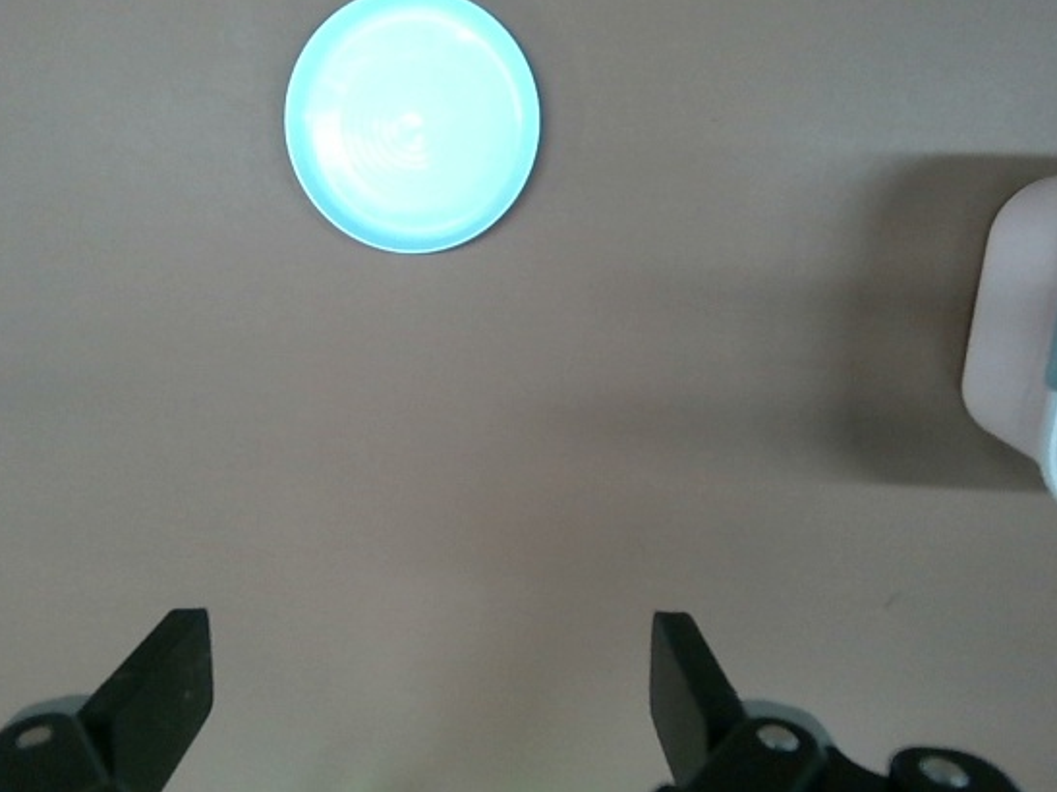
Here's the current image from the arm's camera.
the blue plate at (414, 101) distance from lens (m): 0.547
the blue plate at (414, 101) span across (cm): 18.5
